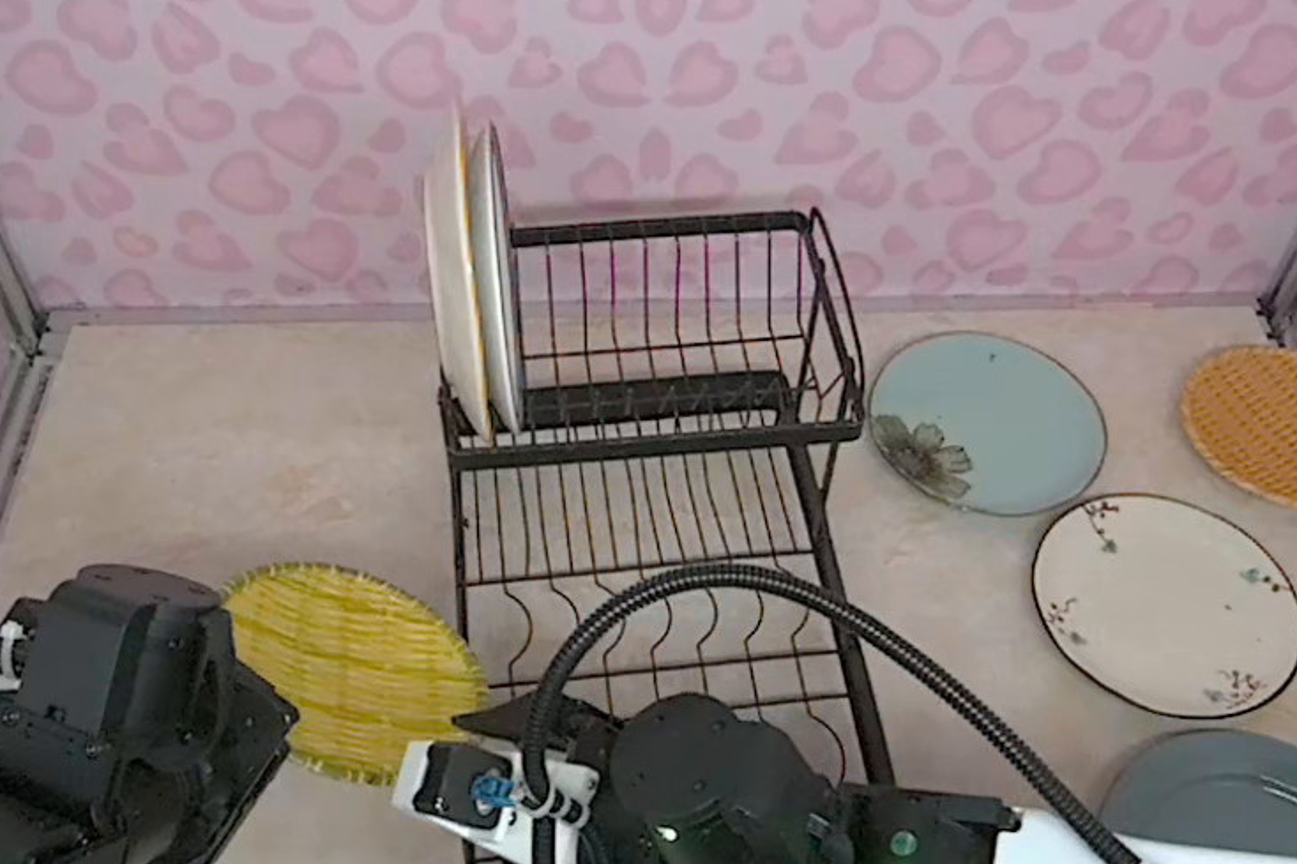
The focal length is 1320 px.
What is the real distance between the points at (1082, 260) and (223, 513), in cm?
80.4
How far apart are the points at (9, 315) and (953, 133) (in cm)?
86.7
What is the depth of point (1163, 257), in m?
1.229
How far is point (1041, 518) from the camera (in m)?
1.064
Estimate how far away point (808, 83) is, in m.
1.085
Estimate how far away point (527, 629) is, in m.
0.986
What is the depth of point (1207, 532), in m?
1.060
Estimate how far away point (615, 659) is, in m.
0.980
